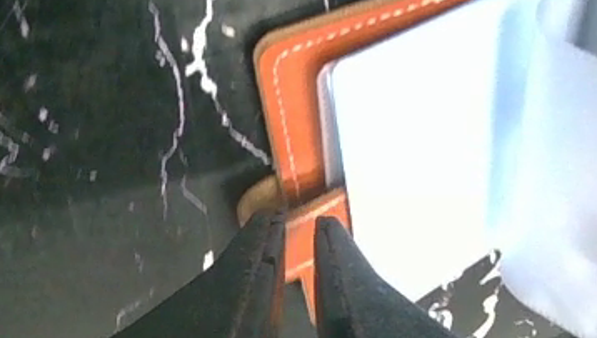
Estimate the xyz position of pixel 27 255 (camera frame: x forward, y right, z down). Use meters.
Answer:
(0.154, -0.057, 0.018)

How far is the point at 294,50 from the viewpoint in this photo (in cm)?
14.1

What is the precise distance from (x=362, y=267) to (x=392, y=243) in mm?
84

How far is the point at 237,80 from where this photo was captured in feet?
0.47

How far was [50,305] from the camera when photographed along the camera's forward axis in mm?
168

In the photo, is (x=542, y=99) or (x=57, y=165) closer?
(x=57, y=165)

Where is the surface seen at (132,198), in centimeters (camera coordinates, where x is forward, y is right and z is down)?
(15.5, -3.5, 0.6)

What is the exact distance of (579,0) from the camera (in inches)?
6.29

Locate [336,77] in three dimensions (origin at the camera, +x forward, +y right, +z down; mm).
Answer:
(146, 8, -19)

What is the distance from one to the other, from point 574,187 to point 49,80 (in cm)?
12.5

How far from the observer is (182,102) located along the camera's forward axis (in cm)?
14.3

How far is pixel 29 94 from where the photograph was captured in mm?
127

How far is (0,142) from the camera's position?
13.2 cm

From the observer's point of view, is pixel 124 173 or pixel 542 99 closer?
pixel 124 173

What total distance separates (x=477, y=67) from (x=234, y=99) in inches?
2.26

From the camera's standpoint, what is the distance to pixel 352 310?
93 mm

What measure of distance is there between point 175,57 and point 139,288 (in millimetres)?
67

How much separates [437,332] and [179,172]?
83 mm

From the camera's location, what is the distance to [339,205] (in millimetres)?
174
